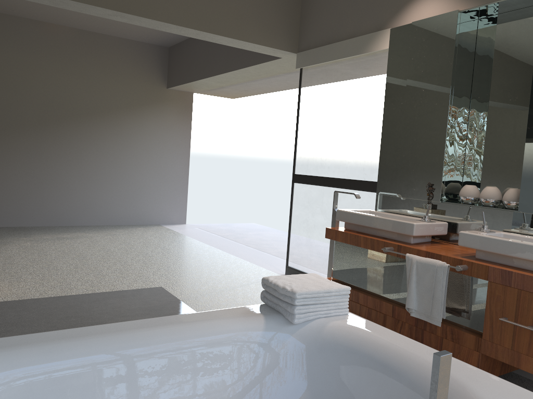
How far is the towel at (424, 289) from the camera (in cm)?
271.8
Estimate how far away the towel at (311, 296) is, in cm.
217.0
